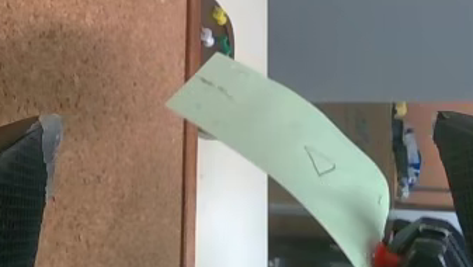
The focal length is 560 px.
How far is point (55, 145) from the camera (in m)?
0.102
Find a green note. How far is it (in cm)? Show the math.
Pixel: (287, 144)
Edges: (209, 58), (371, 256)
Apparent size = sqrt((371 - 209)^2 + (256 - 58)^2) = 256 px
Real size ≈ 6.6 cm
Distance = focal length * real size / apparent size = 560 * 6.6 / 256 = 14.4 cm
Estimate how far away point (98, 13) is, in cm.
20.4
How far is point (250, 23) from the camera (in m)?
0.537
